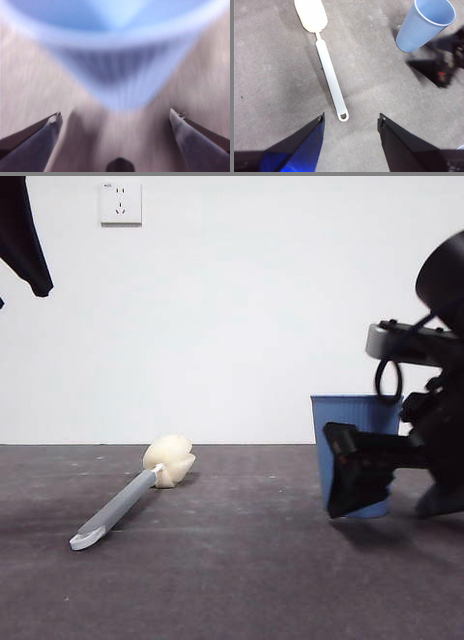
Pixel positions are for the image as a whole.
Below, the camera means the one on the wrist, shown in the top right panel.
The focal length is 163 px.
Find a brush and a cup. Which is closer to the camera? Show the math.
Brush: at (328, 68), depth ≈ 30.8 cm
Cup: at (424, 25), depth ≈ 28.0 cm
Comparison: 28.0 < 30.8
Answer: cup
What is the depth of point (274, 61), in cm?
31.4
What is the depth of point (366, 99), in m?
0.320
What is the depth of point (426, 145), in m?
0.082
